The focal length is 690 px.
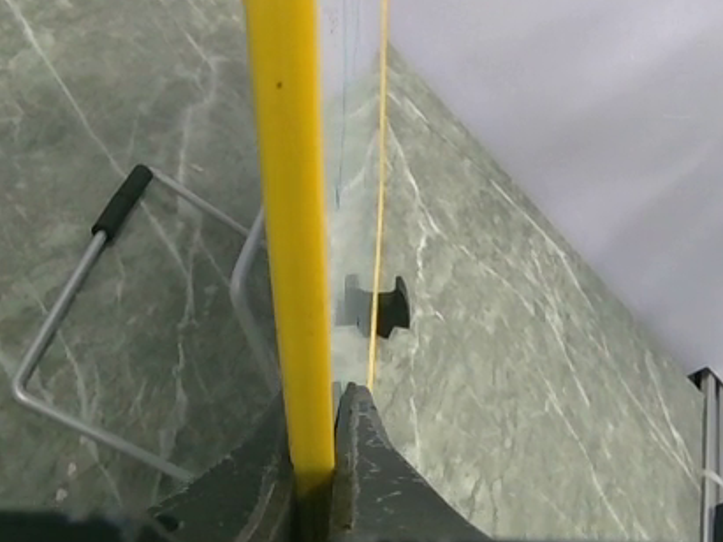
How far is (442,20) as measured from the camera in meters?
0.682

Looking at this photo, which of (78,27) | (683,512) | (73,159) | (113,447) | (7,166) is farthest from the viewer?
(683,512)

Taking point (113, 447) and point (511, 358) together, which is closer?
point (113, 447)

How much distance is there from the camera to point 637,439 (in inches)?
21.69

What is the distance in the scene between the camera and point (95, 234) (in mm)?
323

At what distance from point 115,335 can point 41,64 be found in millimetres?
163

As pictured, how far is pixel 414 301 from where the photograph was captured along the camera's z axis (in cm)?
45.9

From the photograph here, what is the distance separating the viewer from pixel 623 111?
65.1cm

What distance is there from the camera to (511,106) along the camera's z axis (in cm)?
69.0

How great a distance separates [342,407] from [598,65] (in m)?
0.604

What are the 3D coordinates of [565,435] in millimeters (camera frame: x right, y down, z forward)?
(146, 118, 485)

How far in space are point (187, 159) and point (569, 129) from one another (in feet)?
1.368

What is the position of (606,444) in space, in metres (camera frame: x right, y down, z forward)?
(0.185, 0.131, 0.513)

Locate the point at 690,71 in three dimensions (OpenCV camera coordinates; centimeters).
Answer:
(28.9, -17.5, 61.7)

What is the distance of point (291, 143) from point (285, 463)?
0.155ft

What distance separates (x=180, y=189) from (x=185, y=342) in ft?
0.310

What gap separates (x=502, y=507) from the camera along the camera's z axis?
1.303ft

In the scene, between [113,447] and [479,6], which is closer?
[113,447]

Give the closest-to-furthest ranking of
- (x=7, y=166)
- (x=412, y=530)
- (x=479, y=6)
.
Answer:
(x=412, y=530), (x=7, y=166), (x=479, y=6)

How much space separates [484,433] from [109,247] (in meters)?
0.248

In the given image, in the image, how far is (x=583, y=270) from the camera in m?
0.670

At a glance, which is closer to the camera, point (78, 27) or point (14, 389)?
point (14, 389)

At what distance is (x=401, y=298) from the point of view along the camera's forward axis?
16.41 inches
